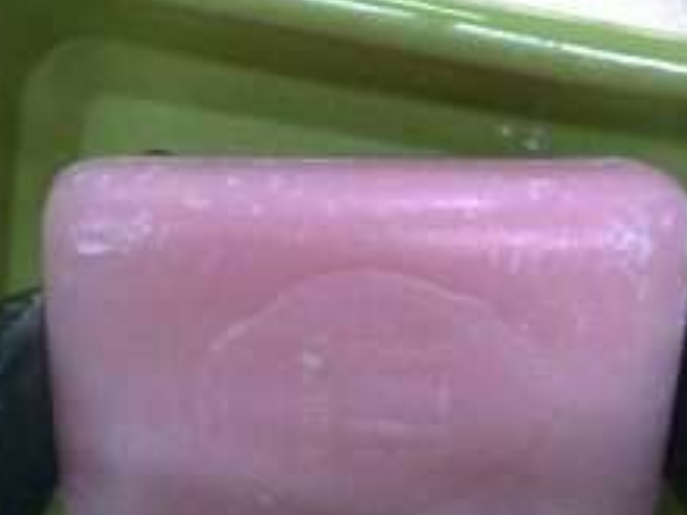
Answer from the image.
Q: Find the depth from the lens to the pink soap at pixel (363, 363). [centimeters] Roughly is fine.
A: 7 centimetres.
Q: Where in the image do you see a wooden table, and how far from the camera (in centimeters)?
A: No wooden table visible.
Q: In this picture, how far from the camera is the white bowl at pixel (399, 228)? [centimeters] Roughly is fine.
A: Not found.
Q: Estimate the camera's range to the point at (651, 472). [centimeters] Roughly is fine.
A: 8 centimetres.
